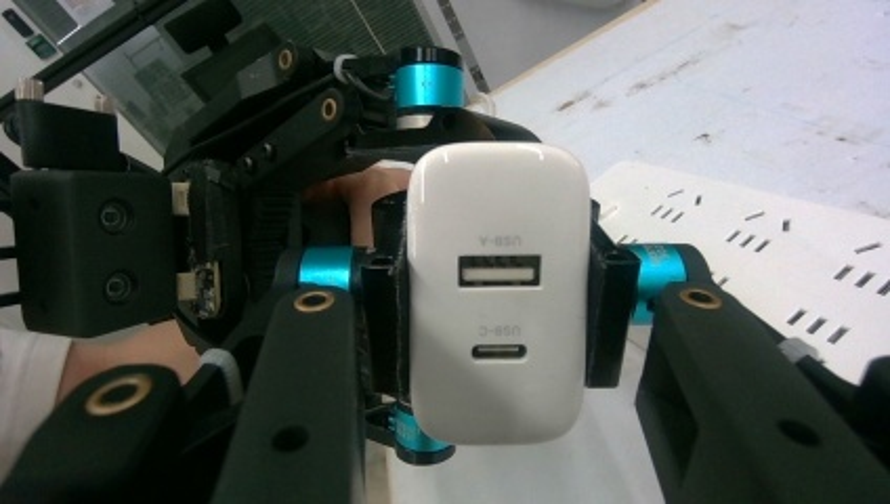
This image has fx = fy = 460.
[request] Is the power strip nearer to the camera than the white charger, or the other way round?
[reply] the white charger
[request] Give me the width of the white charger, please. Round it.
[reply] about 3 centimetres
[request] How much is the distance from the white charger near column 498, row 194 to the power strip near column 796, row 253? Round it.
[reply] about 16 centimetres
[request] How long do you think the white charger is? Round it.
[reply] about 6 centimetres
